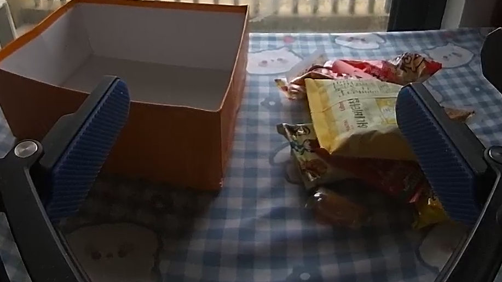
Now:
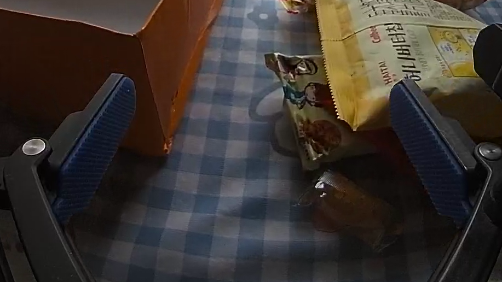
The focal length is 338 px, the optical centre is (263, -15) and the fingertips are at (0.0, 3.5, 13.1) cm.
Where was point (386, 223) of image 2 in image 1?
[360, 216]
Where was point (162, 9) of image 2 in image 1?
[226, 99]
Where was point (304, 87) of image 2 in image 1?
[303, 142]
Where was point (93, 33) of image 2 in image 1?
[191, 112]
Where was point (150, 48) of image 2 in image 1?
[223, 120]
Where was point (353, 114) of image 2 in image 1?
[329, 147]
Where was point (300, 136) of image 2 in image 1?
[302, 168]
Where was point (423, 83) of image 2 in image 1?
[368, 129]
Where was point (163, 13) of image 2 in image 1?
[226, 101]
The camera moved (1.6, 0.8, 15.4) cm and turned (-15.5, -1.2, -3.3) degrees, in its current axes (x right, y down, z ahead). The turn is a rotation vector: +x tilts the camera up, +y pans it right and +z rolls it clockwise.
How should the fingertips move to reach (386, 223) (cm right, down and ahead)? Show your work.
Match in image 1: (360, 216)
Lens distortion: too large to triangulate
Estimated depth ≈ 15.5 cm
Right of the camera ≈ 7.4 cm
Down from the camera ≈ 14.2 cm
From the fingertips = (right, down, depth) − fingertips = (7.4, 14.2, 15.5) − (0.0, 3.5, 13.1) = (7.4, 10.7, 2.4) cm
Between the fingers? no
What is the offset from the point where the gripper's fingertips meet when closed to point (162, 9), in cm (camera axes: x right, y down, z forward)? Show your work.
Match in image 1: (226, 99)
Lens distortion: small
Corrected for the turn = (226, 99) rotated by (15.5, 1.2, 3.3) degrees = (231, 1)
Disparity in x = 231 − 162 = 69 px
Pixels from centre = 231 − 263 = -32 px
Depth = (focal length × move right − pixels from centre × move ahead) / disparity = (338 × 1.6 − (-32) × 15.4) / 69 = (540.8 − (-492.8)) / 69 = 1033.6 / 69 = 15.0 cm
Right of the camera ≈ -4.6 cm
Down from the camera ≈ 1.1 cm
From the fingertips = (right, down, depth) − fingertips = (-4.6, 1.1, 15.0) − (0.0, 3.5, 13.1) = (-4.6, -2.4, 1.9) cm
Between the fingers? no
